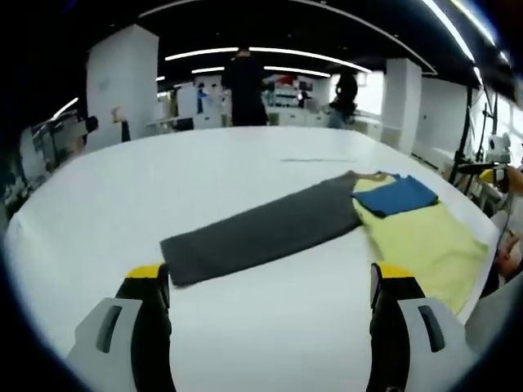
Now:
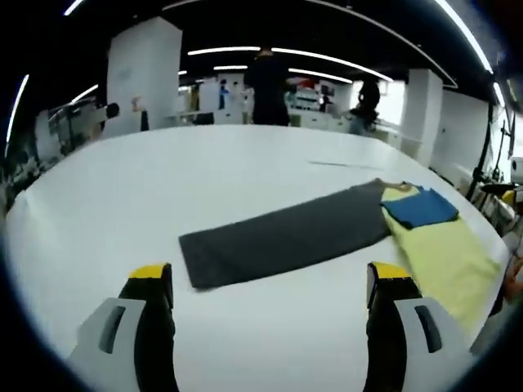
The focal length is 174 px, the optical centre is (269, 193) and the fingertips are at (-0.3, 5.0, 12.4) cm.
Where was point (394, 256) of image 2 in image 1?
[365, 246]
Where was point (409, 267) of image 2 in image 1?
[380, 255]
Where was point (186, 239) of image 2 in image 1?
[167, 243]
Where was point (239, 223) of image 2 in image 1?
[217, 223]
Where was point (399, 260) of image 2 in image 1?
[370, 248]
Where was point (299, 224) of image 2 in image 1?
[270, 221]
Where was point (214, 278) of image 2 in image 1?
[193, 275]
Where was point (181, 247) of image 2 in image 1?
[162, 251]
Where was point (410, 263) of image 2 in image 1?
[381, 251]
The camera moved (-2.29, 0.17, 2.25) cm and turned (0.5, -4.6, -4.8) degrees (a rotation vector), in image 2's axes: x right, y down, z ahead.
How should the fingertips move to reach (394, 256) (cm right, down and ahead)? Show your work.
Match in image 1: (365, 246)
Lens distortion: too large to triangulate
Depth by eye ~ 18.8 cm
Right of the camera ~ 17.8 cm
Down from the camera ~ 9.1 cm
Offset = (right, down, depth) - fingertips = (17.8, 9.1, 18.8) - (-0.3, 5.0, 12.4) = (18.1, 4.1, 6.4) cm
If I closed now, would that point be between the fingertips? no
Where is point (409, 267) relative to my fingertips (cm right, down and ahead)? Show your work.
Match in image 1: (380, 255)
Lens distortion: too large to triangulate
Depth by eye ~ 15.6 cm
Right of the camera ~ 18.5 cm
Down from the camera ~ 9.8 cm
Offset = (right, down, depth) - fingertips = (18.5, 9.8, 15.6) - (-0.3, 5.0, 12.4) = (18.8, 4.8, 3.2) cm
If I closed now, would that point be between the fingertips? no
